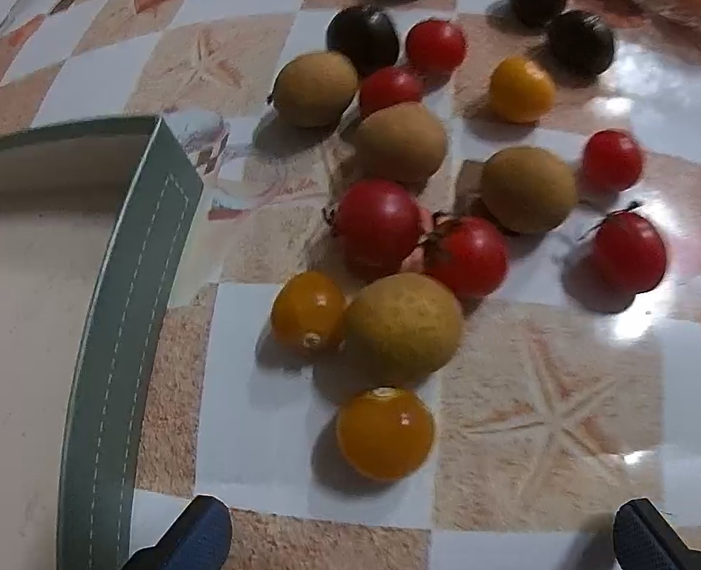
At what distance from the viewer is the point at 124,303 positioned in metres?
0.120

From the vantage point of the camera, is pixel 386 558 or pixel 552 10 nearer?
pixel 386 558

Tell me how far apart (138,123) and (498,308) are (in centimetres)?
12.8

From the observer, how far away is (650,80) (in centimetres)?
17.4

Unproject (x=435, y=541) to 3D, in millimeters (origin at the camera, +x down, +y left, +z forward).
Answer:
(73, -23, 115)

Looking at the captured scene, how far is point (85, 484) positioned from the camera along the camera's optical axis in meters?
0.100

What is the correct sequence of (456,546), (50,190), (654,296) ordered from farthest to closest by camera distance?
(50,190), (654,296), (456,546)

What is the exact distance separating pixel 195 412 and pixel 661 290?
16.3 centimetres

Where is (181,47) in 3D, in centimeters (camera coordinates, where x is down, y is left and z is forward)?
(-11.9, 8.6, 19.6)

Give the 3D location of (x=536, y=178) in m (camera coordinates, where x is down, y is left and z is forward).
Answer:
(-0.034, -0.054, 0.128)

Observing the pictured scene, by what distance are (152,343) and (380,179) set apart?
3.44 inches

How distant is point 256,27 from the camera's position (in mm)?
195

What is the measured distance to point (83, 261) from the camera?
0.155 metres

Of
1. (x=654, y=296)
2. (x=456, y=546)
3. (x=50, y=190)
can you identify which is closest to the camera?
(x=456, y=546)

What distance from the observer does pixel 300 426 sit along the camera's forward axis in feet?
0.429

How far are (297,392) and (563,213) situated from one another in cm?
9.9

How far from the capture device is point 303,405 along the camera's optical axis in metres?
0.133

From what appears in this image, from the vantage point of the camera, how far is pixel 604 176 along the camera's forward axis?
0.469ft

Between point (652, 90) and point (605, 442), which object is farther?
point (652, 90)

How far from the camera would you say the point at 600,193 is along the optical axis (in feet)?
0.492

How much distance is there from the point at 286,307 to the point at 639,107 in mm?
175

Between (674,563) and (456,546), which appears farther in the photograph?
(456,546)

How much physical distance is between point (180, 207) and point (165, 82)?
0.085 m
